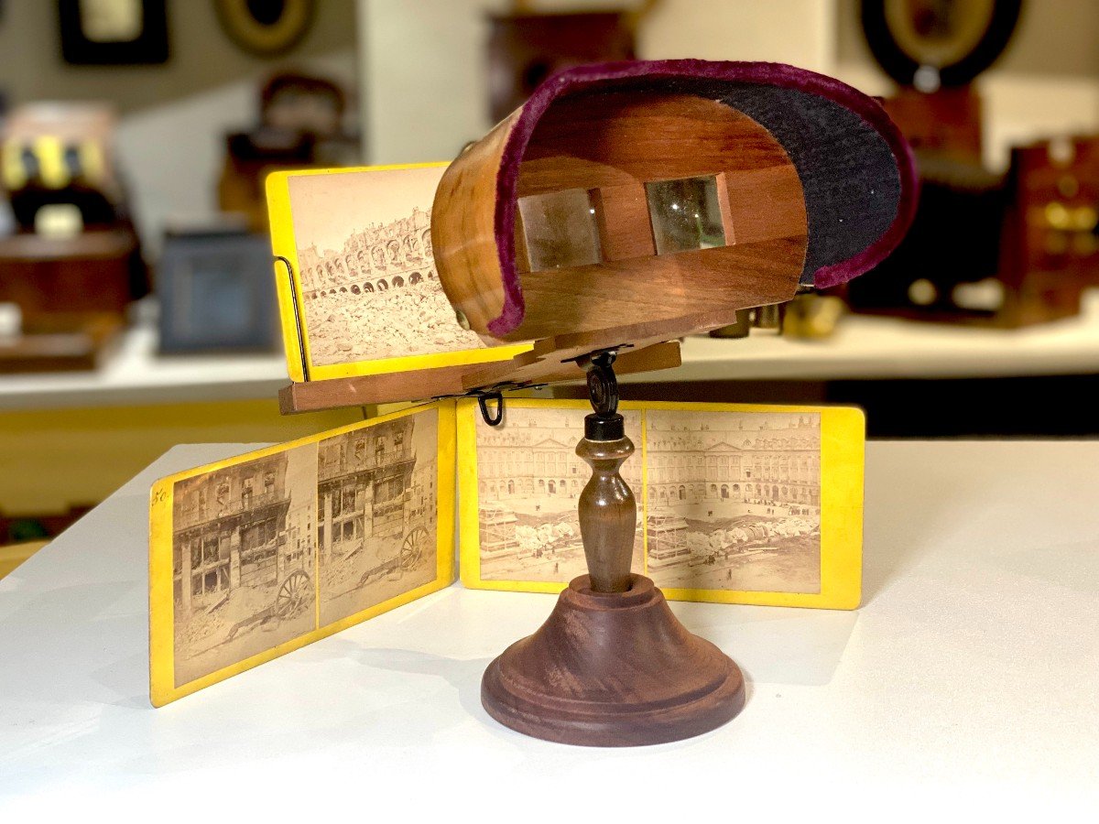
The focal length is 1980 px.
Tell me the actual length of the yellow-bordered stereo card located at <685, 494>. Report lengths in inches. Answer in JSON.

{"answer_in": 7.0}

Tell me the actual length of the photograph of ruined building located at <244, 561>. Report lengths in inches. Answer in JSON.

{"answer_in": 3.7}

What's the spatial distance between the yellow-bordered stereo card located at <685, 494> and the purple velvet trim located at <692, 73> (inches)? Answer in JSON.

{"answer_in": 8.8}

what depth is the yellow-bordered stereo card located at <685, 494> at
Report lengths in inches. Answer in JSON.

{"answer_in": 34.8}

